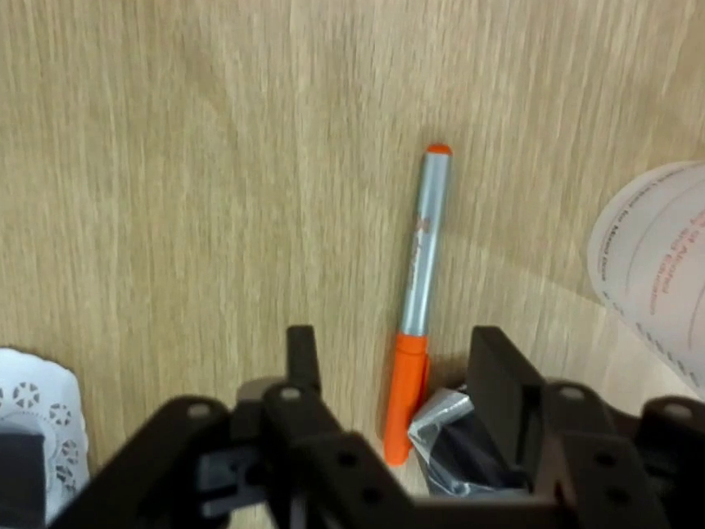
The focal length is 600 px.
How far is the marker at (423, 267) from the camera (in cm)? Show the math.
True size ≈ 13.7 cm
Endpoints: (398, 464), (439, 144)
Apparent size = √((439 − 398)² + (464 − 144)²) = 323 px
Depth = focal length × true size / apparent size = 600 × 13.7 / 323 = 25.4 cm
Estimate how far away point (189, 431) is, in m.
0.11
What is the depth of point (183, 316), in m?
0.25
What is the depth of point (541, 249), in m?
0.24
